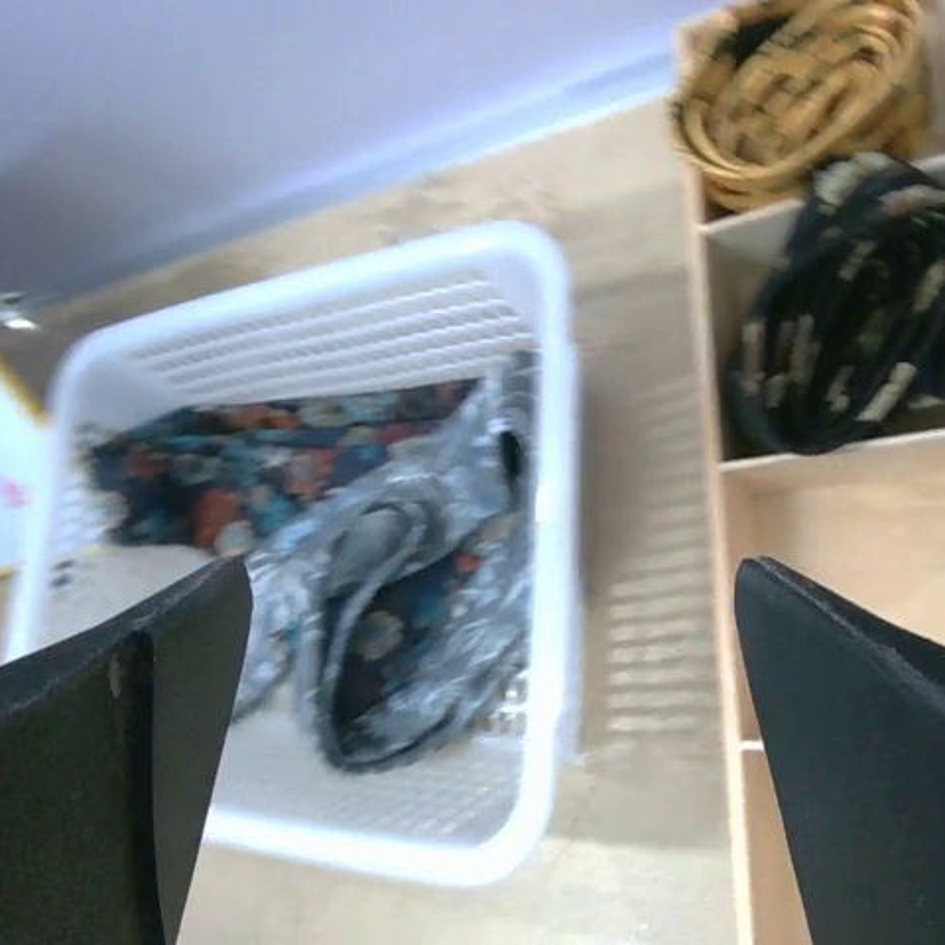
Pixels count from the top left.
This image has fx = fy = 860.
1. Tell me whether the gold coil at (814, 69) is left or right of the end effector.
right
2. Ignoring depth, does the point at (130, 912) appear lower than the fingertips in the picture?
yes
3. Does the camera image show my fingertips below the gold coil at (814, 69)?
yes
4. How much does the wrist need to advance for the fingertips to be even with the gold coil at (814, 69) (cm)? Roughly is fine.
28
